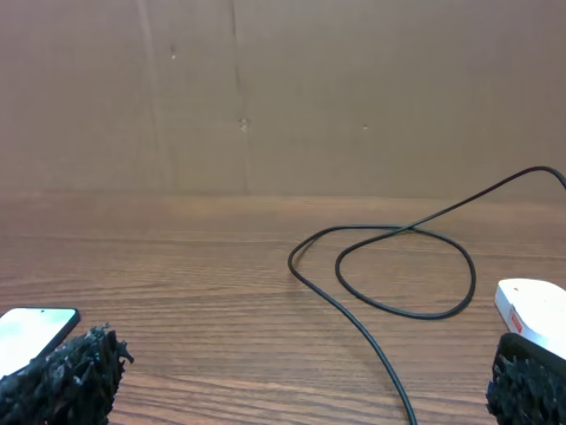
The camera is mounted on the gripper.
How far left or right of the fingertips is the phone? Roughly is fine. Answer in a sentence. The lateral offset of the phone from the gripper fingertips is 26 centimetres to the left.
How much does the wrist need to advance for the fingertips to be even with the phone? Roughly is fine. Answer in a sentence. Measured along the approach axis, the fingertips are short of the phone by 20 centimetres.
